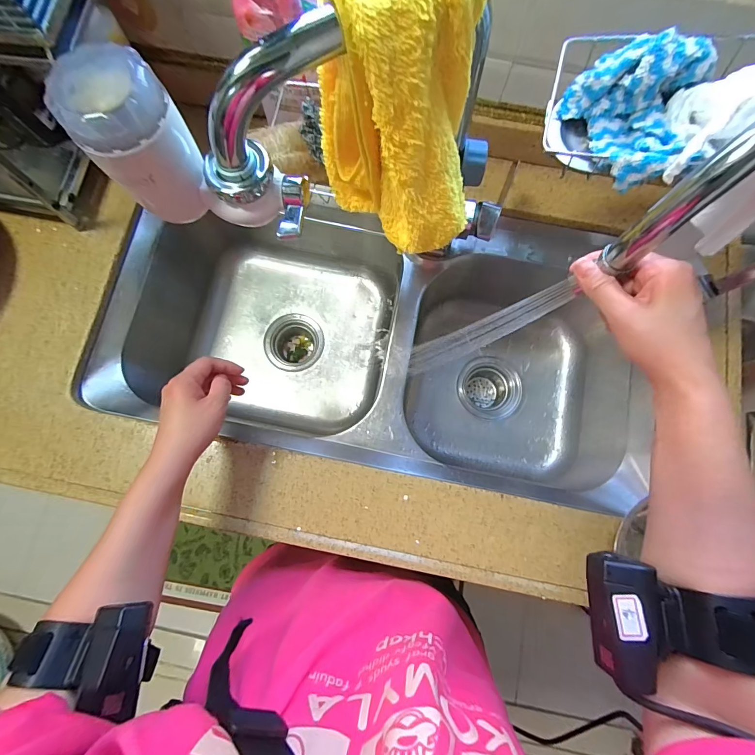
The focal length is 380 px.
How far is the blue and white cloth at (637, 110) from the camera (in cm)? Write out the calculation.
Edges: (588, 152), (712, 41)
Physical span ≈ 13.0 cm
Span in pixels = √((712 − 588)² + (152 − 41)²) = 166 px
Distance = focal length × physical span ÷ span in pixels = 380 × 13.0 ÷ 166 = 29.8 cm
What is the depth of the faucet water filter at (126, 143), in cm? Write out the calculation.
Edges: (70, 52), (198, 220)
Physical span ≈ 14.1 cm
Span in pixels = √((198 − 70)² + (220 − 52)²) = 211 px
Distance = focal length × physical span ÷ span in pixels = 380 × 14.1 ÷ 211 = 25.4 cm
